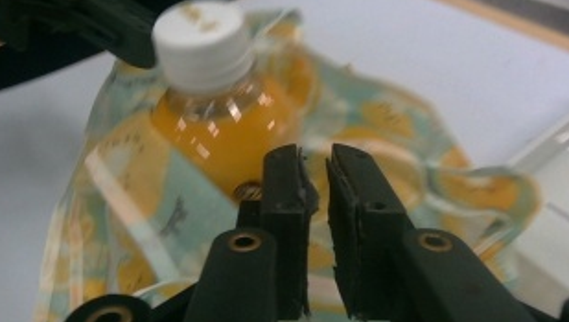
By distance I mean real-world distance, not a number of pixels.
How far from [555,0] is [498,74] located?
151.1cm

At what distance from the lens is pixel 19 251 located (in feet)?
0.901

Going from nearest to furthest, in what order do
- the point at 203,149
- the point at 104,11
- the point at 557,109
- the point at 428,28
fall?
the point at 203,149 < the point at 104,11 < the point at 557,109 < the point at 428,28

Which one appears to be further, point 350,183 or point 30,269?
point 30,269

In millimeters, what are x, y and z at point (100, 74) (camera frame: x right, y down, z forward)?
(-189, -89, 405)

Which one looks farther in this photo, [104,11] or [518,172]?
[518,172]

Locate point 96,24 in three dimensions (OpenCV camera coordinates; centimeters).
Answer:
(-9.3, -6.8, 19.6)

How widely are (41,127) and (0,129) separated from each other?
3.9cm

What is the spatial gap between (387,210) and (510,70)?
35.4cm

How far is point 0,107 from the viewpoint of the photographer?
1.253 feet

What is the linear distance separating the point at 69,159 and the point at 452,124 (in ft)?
1.030

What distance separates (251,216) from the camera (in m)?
0.085

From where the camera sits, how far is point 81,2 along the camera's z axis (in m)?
0.194

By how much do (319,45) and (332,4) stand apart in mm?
88

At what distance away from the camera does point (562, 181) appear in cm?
27.2

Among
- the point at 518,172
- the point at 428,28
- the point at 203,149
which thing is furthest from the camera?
the point at 428,28

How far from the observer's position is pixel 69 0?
0.188 meters

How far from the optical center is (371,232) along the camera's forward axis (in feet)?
0.237

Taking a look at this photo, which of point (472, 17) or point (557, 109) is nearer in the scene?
point (557, 109)

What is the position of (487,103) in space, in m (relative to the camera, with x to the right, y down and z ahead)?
(0.169, -0.048, 0.334)

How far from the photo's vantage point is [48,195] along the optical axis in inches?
12.00

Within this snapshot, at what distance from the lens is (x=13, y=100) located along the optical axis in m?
0.387

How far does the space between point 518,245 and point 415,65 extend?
195 millimetres
